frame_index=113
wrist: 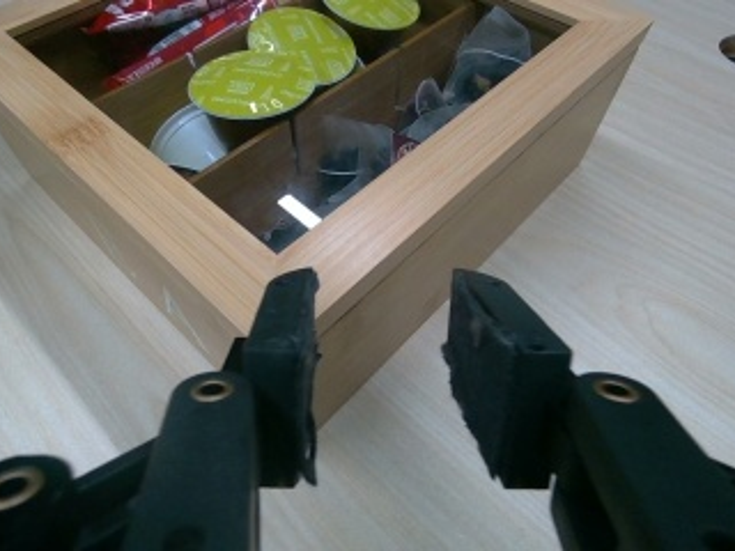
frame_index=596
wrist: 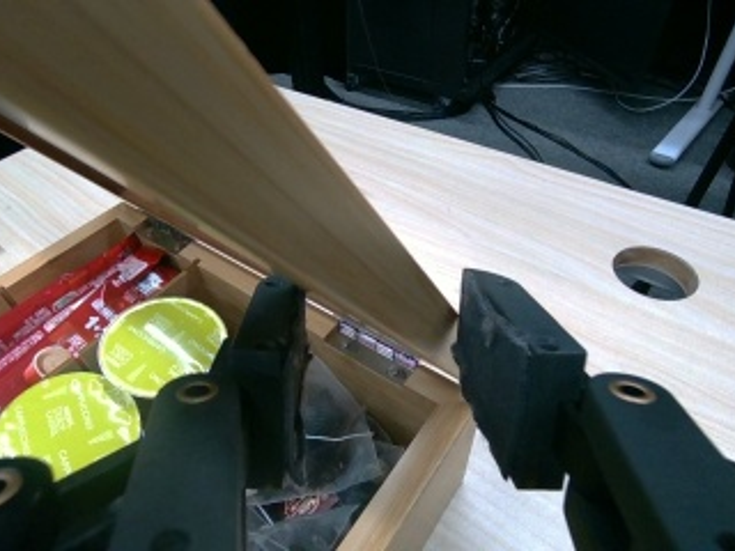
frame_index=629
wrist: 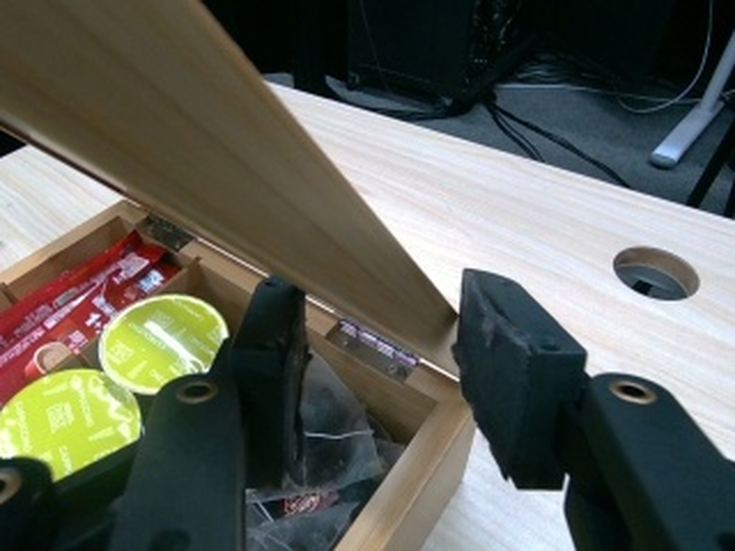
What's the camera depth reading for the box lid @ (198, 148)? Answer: 4.7 cm
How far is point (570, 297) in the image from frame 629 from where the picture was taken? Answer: 32.3 cm
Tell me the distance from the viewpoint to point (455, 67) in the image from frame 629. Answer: 165.8 cm
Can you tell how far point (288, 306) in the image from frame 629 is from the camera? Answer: 8.4 cm
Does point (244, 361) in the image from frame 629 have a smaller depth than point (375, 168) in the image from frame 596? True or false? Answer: True
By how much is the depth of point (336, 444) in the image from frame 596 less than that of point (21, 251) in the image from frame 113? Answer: 6.5 cm
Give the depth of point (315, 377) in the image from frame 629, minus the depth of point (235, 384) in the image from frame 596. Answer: 11.9 cm
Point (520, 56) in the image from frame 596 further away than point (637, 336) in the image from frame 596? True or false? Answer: True
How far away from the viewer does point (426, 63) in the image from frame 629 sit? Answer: 168.3 cm
